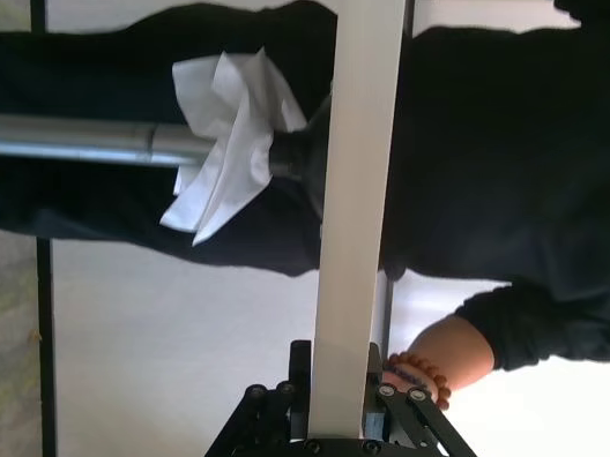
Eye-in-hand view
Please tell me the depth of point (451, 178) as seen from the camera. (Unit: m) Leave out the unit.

0.525

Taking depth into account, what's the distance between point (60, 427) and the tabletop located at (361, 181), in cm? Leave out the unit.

155.2

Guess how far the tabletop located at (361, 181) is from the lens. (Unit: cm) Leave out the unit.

11.6

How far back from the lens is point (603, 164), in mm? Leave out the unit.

480

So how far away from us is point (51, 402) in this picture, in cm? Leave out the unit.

132.0

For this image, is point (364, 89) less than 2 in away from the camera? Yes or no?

No

